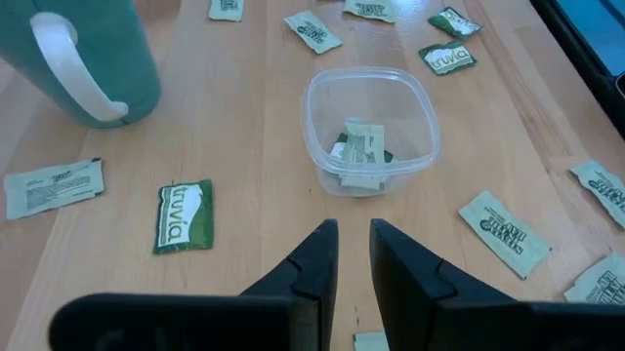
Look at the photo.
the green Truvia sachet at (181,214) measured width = 4 centimetres
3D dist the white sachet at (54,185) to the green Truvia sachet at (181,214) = 10 centimetres
